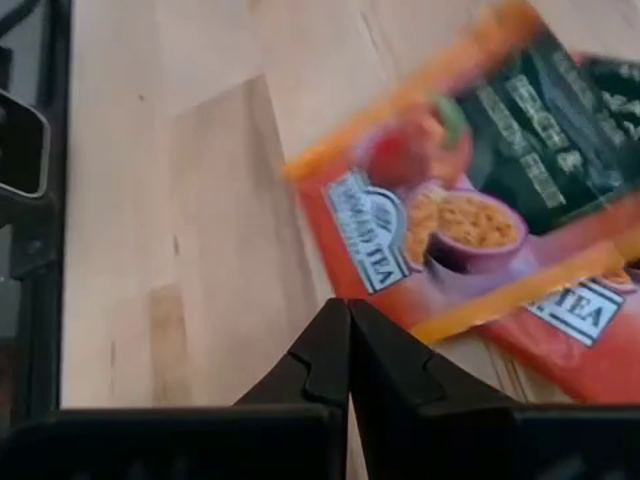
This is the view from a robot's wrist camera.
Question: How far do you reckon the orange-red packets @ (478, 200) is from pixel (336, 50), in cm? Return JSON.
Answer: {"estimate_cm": 8.0}

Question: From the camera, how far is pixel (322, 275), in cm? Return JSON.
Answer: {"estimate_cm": 12.3}

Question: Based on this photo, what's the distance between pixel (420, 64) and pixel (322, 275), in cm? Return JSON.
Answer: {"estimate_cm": 7.3}

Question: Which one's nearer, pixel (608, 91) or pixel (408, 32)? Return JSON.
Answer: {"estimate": "pixel (608, 91)"}

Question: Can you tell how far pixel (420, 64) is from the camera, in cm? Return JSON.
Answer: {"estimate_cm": 13.6}

